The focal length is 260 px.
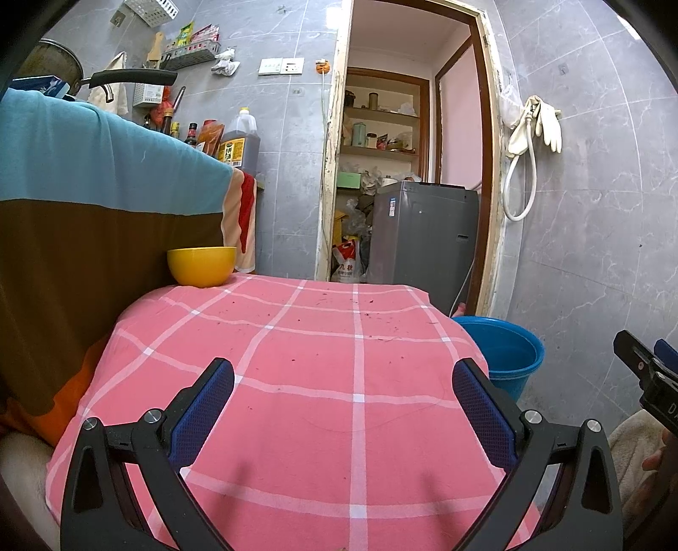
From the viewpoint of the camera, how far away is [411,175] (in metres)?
2.072

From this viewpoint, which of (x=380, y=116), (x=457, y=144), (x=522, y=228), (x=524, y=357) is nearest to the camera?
(x=524, y=357)

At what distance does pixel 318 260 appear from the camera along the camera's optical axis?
925mm

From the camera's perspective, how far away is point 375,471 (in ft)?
0.426

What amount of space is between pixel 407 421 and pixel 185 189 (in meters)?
0.455

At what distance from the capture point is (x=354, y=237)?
1.922 meters

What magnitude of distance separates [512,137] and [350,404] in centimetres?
105.8

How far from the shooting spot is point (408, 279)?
1340 mm

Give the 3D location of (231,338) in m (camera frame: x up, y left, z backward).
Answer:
(-0.057, 0.118, -0.258)

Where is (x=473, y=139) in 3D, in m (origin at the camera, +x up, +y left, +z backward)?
(0.920, -0.835, -1.297)

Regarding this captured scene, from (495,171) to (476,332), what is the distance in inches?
29.33

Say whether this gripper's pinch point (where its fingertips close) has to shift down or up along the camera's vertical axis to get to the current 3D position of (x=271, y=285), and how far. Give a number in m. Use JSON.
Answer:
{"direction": "up", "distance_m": 0.036}

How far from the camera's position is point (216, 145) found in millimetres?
667

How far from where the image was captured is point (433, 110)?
5.887ft

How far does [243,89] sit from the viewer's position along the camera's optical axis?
2.402 feet

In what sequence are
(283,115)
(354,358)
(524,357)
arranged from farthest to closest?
(283,115) → (524,357) → (354,358)

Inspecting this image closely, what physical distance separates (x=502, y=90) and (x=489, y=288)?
36.64 inches

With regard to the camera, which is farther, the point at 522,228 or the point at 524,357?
the point at 522,228

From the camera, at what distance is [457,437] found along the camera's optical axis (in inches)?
6.10

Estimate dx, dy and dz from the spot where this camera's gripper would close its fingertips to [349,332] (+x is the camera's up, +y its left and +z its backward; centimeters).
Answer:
(-2.1, -1.1, -17.6)

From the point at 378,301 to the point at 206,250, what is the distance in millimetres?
301

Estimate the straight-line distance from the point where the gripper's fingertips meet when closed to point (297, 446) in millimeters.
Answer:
78

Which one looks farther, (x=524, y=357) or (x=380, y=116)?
(x=380, y=116)

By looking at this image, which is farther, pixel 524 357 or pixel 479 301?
pixel 479 301

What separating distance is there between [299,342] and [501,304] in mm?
1050

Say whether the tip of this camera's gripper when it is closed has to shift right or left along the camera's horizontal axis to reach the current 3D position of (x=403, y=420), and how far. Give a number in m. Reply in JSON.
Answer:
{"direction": "right", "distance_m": 0.048}

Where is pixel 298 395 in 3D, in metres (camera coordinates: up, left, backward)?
(-0.089, 0.034, -0.195)
